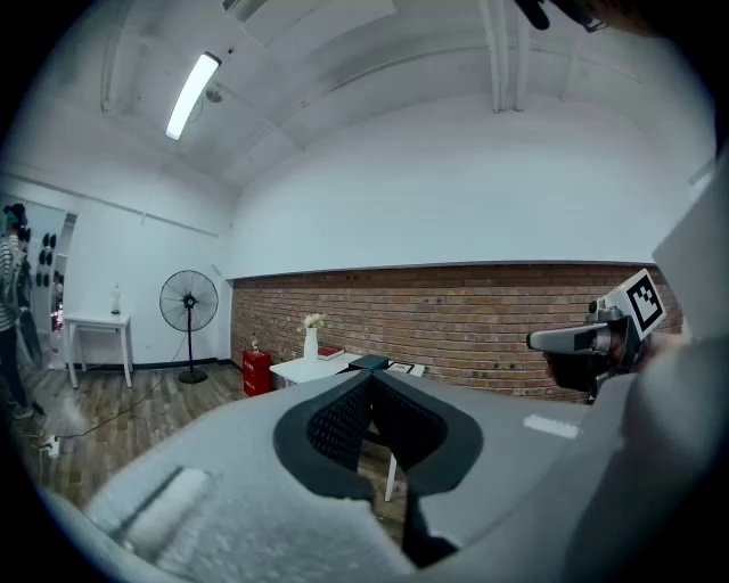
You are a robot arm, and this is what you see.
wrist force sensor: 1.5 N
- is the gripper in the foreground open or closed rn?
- The gripper looks closed, with its fingertips together.
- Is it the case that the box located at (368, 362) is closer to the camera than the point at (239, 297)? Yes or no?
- yes
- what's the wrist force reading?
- The wrist force sensor reads 1.5 N.
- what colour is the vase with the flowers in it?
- white
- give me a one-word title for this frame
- Workshop
